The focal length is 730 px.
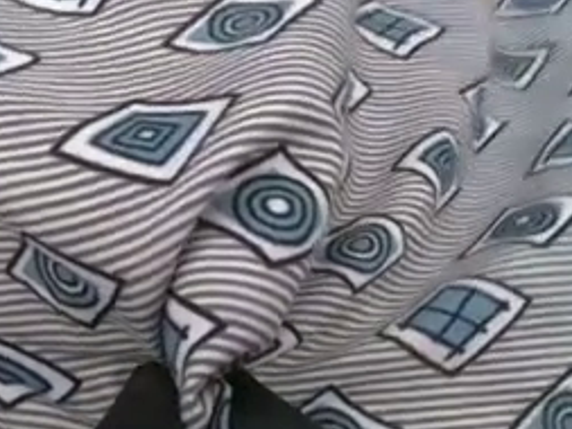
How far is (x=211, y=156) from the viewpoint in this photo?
0.11 metres

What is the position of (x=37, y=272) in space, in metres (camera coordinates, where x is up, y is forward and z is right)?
(-0.009, 0.111, -0.039)

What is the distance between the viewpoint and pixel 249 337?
103 mm

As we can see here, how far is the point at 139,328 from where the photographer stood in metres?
0.11

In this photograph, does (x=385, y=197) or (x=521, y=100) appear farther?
(x=521, y=100)

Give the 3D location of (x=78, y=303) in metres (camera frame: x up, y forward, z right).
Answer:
(-0.014, 0.110, -0.032)

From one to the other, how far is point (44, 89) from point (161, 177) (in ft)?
0.09

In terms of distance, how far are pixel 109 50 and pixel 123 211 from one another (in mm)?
38

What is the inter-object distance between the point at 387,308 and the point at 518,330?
0.94 inches

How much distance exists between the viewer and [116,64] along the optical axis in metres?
0.13

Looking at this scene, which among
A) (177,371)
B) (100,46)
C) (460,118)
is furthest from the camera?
(460,118)

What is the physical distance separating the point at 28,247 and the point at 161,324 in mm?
25

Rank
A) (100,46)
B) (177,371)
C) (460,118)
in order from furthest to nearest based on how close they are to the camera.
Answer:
(460,118) → (100,46) → (177,371)

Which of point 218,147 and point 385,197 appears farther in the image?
point 385,197

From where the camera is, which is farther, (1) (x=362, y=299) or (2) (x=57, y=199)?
(1) (x=362, y=299)

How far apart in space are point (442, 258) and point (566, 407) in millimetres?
34

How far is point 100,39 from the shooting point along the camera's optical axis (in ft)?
0.43

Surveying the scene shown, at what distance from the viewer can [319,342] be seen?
0.429 ft

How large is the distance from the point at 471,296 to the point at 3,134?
9.1 cm

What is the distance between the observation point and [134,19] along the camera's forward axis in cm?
13.5

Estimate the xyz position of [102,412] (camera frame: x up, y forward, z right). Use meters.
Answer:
(-0.031, 0.112, -0.029)

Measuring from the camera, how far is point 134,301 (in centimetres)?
10.6

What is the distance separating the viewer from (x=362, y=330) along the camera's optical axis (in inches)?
5.41
